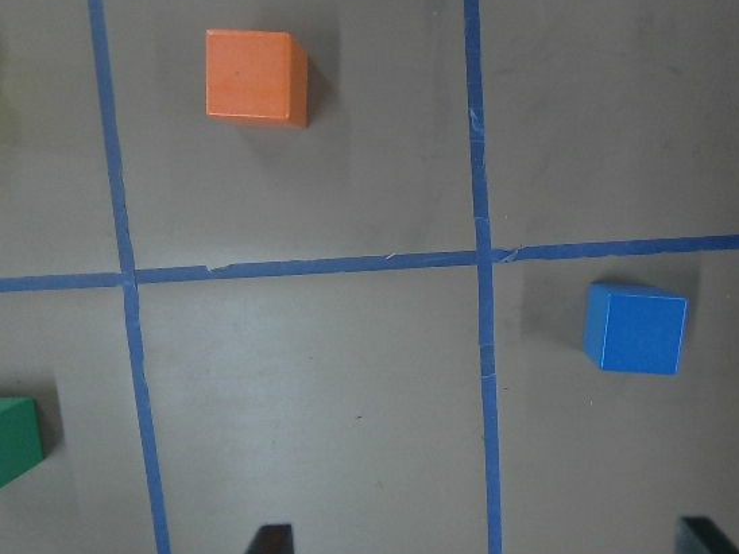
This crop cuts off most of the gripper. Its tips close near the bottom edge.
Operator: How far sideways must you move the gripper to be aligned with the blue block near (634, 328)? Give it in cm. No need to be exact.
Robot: 11 centimetres to the right to line up with the blue block near (634, 328).
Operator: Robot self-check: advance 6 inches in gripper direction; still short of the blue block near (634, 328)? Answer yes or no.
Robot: Yes.
